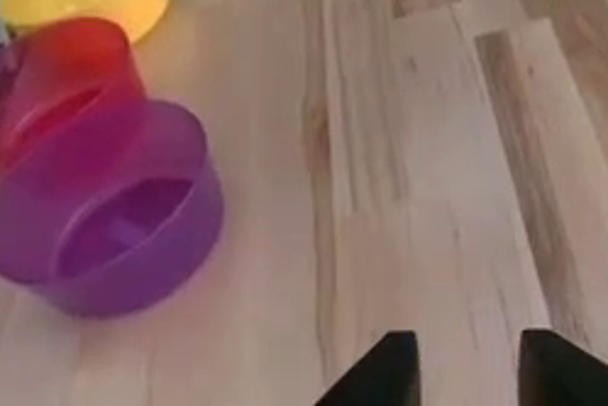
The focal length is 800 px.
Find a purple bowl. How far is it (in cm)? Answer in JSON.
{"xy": [103, 218], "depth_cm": 43.6}
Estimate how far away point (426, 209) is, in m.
0.385
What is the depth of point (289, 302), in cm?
36.9
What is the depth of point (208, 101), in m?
0.491
